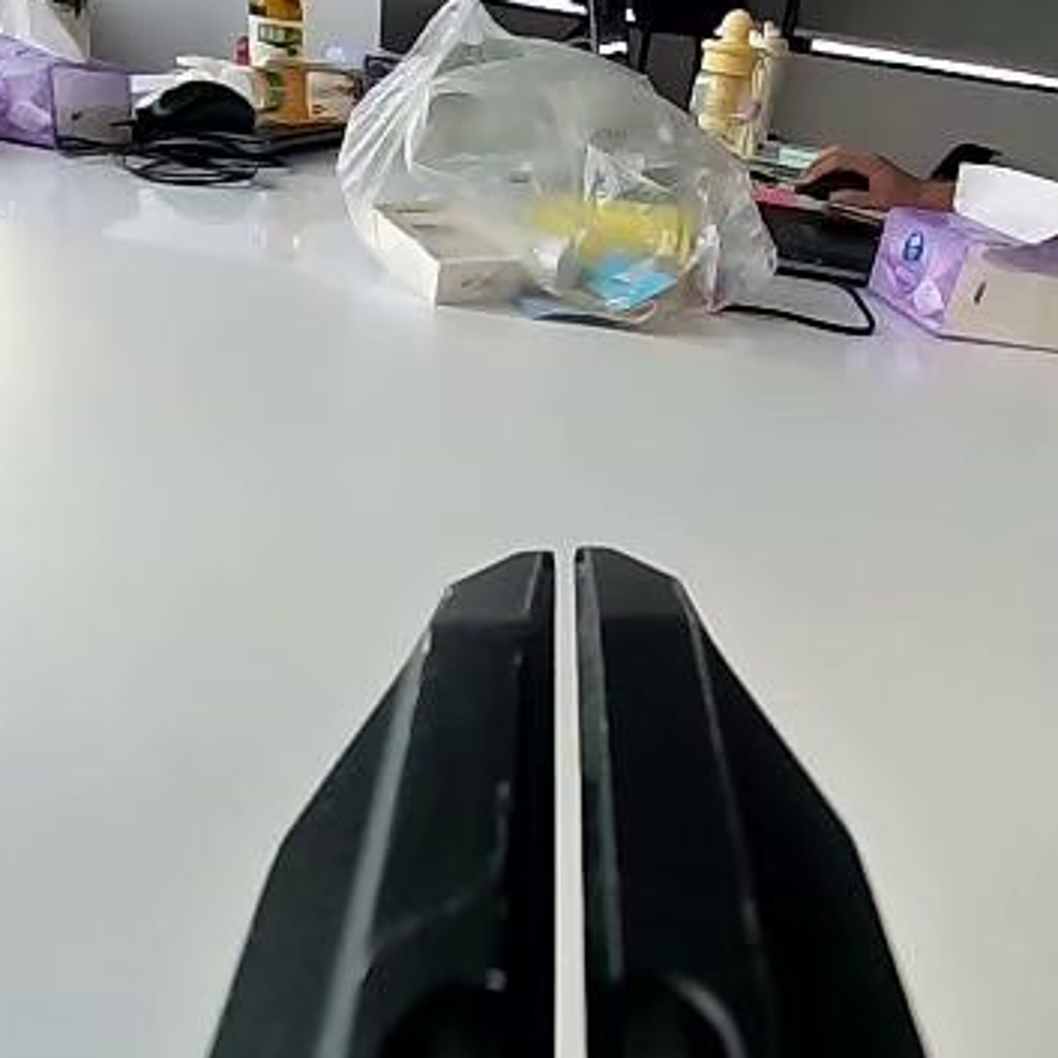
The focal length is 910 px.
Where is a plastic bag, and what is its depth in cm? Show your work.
Position in the image: (552, 151)
Opposite edges: (370, 95), (767, 281)
Span in pixels = √((767 - 370)² + (281 - 95)²) = 438 px
Real span ≈ 26.3 cm
Depth = focal length × real span / span in pixels = 910 × 26.3 / 438 = 54.6 cm
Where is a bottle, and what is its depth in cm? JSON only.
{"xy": [277, 22], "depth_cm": 98.0}
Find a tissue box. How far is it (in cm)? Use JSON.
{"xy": [957, 277], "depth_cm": 60.0}
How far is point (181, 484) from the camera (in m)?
0.283
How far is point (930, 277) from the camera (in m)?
0.628
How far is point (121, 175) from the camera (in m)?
0.684
